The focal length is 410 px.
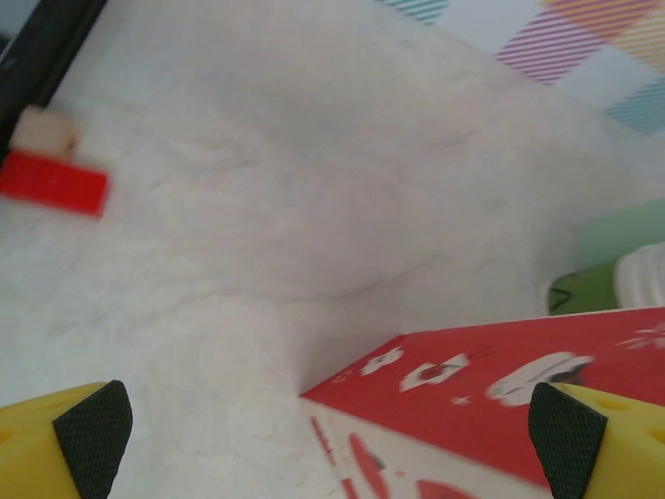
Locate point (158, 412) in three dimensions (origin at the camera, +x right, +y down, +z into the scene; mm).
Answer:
(-121, 116, 291)

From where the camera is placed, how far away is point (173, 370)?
30.0 cm

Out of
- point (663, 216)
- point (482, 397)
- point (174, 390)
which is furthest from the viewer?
point (663, 216)

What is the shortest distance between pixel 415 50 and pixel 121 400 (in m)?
0.46

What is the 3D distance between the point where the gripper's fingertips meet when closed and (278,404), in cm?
24.5

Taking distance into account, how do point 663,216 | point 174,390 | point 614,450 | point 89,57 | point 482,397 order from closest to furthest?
point 614,450, point 482,397, point 174,390, point 89,57, point 663,216

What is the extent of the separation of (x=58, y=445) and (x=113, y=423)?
1.7cm

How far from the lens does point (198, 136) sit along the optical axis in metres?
0.35

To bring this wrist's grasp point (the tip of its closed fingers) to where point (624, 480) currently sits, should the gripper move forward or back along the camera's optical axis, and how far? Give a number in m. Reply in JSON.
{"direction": "back", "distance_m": 0.027}

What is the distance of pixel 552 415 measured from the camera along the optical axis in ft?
0.28

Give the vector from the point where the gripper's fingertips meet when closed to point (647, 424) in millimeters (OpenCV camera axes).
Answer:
(55, -5, -22)

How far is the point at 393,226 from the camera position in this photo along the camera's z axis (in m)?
0.39

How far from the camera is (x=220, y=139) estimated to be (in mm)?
353

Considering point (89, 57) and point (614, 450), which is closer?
point (614, 450)

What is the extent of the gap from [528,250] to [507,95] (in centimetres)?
19.0

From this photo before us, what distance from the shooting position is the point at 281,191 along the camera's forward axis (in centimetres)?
36.0

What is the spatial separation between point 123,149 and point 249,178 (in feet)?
0.34

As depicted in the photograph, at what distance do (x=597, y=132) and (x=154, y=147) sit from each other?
0.53 meters

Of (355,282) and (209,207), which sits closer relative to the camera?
(209,207)

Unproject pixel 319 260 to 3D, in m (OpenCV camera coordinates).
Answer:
(-0.006, 0.008, 0.358)

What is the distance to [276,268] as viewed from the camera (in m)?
0.34

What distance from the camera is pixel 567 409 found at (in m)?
0.08

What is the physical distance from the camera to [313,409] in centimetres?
29.8

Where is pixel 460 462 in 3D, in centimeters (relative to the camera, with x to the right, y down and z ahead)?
(4.6, 7.2, 13.8)

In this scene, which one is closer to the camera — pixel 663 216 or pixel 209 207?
pixel 209 207

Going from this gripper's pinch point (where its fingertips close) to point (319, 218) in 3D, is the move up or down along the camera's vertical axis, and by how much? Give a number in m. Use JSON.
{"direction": "up", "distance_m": 0.064}

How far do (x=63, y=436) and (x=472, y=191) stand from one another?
42.3 cm
